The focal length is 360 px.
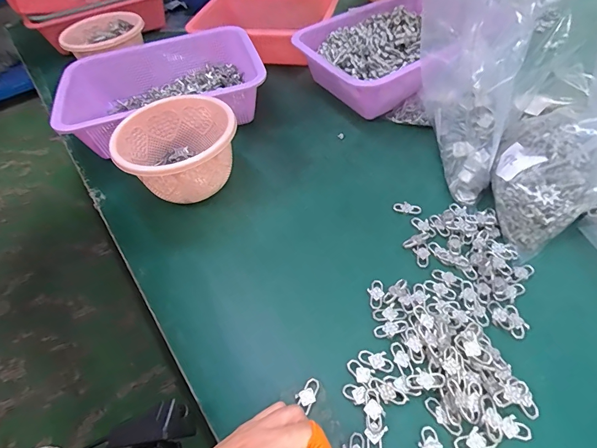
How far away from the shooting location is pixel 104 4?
0.711 metres

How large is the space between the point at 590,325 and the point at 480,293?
93 millimetres

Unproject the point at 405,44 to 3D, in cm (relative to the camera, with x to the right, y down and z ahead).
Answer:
(16.4, -27.6, 54.9)

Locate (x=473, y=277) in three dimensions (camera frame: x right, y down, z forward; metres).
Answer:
(0.178, 0.054, 0.364)

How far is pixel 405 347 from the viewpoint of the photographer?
12.70 inches

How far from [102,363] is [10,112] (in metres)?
1.432

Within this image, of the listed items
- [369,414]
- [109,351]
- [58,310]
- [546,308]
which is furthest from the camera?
[58,310]

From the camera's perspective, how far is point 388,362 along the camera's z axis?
31.9 centimetres

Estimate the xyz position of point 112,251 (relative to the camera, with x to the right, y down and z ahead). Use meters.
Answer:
(-0.687, 0.100, 1.323)

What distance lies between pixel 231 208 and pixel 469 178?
296 mm

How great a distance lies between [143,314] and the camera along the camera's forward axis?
3.675 feet

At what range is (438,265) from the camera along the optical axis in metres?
0.380

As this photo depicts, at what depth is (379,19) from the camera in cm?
56.5

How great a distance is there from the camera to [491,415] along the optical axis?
0.917ft

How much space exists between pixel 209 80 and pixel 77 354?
0.957 m

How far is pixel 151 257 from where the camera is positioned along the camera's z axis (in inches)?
16.84

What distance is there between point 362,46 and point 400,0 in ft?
0.531

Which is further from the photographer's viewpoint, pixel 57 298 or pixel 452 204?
pixel 57 298

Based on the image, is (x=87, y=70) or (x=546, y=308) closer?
(x=546, y=308)

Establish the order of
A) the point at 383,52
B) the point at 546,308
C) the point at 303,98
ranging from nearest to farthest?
the point at 546,308 → the point at 383,52 → the point at 303,98

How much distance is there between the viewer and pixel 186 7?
2.982 ft

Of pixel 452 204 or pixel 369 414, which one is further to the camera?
pixel 452 204

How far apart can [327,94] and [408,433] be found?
51.0cm
